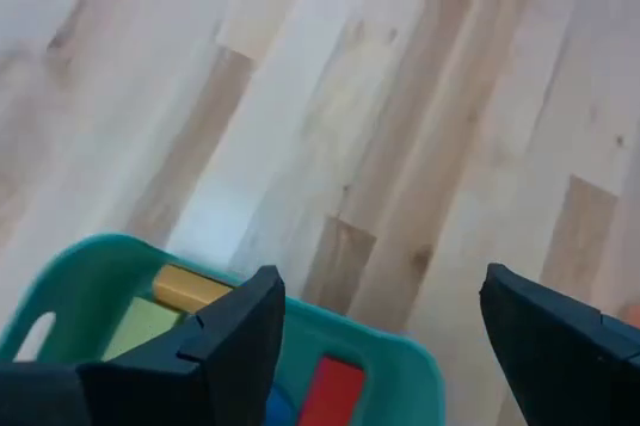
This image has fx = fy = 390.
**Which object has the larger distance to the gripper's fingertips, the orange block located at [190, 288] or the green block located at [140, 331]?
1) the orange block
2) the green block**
2

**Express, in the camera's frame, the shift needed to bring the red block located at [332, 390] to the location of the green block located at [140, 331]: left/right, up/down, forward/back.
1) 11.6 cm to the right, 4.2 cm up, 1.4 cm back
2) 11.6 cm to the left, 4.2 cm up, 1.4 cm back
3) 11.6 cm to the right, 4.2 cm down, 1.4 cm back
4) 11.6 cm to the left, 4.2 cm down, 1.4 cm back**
2

